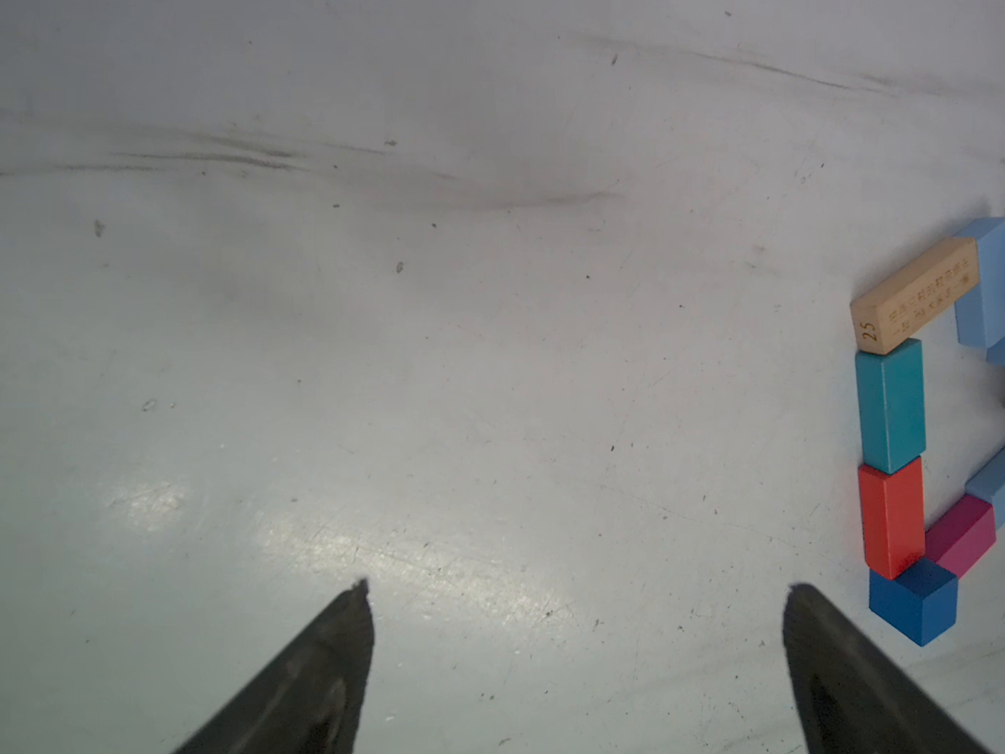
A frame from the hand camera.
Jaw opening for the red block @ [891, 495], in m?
Looks like 0.034 m.
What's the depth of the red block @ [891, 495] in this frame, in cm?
Maybe 25.1 cm.
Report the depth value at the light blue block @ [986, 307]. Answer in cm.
Roughly 25.8 cm from the viewpoint.
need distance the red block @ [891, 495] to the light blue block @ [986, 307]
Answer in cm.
Estimated: 10.8 cm.
